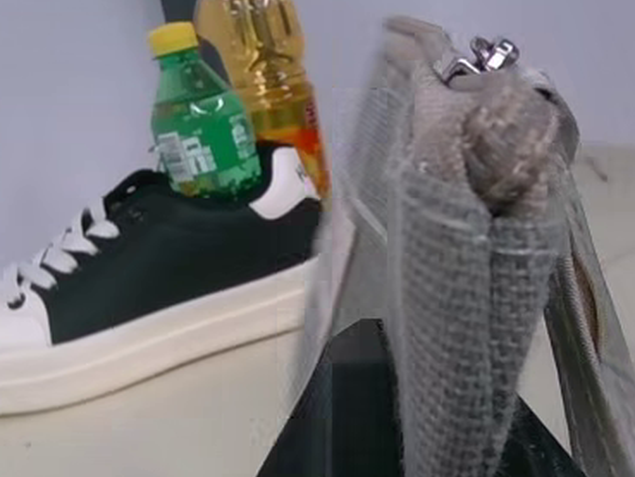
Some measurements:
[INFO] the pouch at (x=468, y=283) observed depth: 58 mm
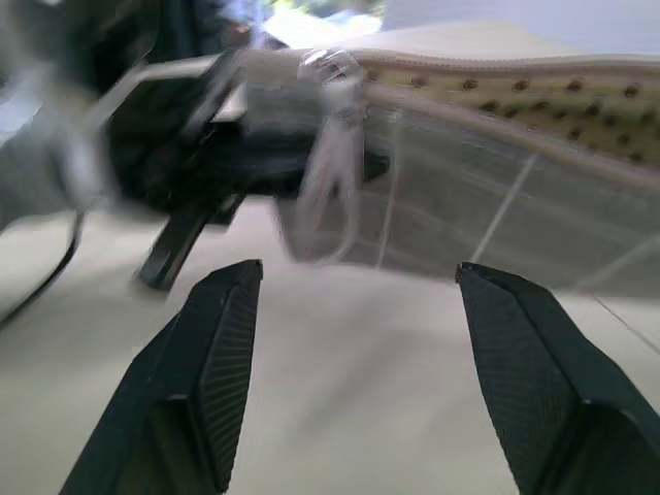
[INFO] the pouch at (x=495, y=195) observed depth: 150 mm
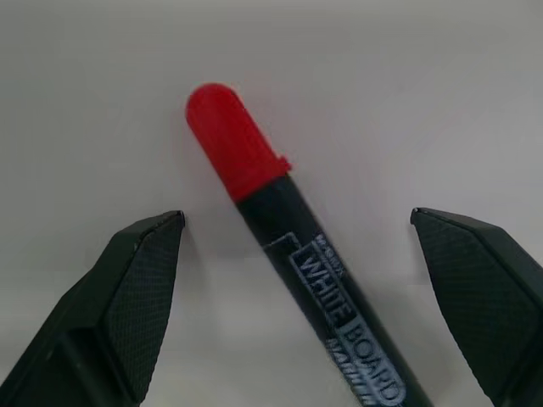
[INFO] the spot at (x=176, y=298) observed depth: 100 mm
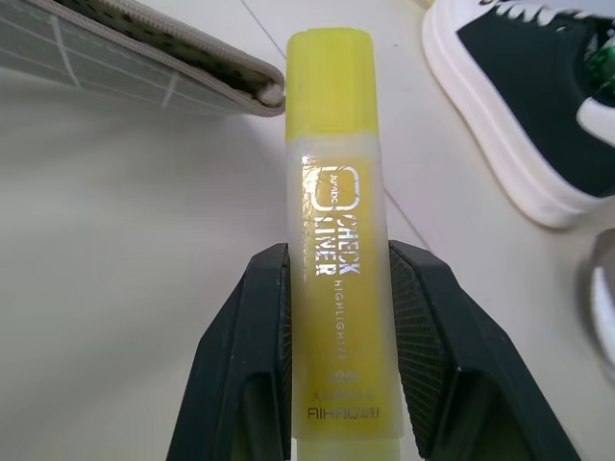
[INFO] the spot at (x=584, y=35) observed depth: 269 mm
